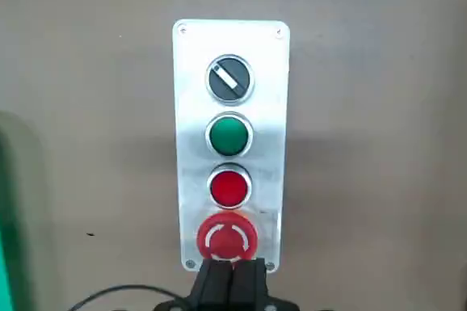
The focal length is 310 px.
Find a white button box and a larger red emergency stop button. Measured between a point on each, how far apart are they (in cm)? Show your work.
White button box: at (230, 53), depth ≈ 18.6 cm
Larger red emergency stop button: at (226, 237), depth ≈ 19.5 cm
Gap across the image ≈ 11.1 cm
Depth gap = 19.5 - 18.6 = 0.9 cm
Distance = sqrt(gap across the image^2 + depth gap^2) = sqrt(11.1^2 + 0.9^2) = 11.1 cm
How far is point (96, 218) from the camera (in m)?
0.290
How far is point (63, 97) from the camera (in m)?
0.262
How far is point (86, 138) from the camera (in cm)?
27.1
